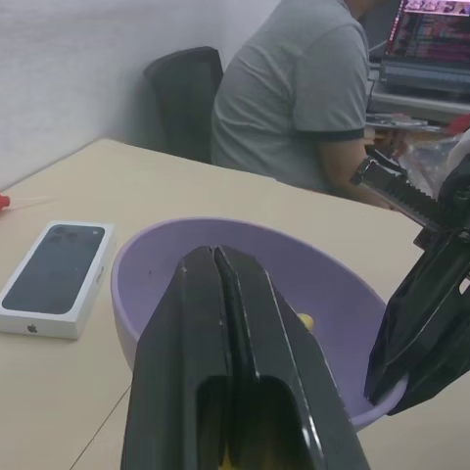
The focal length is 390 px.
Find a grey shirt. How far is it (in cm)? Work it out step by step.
Pixel: (292, 88)
Endpoints: (225, 73), (365, 103)
Apparent size = sqrt((365 - 225)^2 + (103 - 73)^2) = 143 px
Physical size ≈ 31.7 cm
Distance = focal length * physical size / apparent size = 390 * 31.7 / 143 = 86.5 cm
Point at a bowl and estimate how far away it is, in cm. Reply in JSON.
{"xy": [318, 286], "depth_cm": 25.5}
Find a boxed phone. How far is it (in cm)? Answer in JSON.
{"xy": [46, 299], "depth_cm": 38.2}
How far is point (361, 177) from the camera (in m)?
0.197
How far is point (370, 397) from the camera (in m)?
0.150
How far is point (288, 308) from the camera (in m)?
0.069
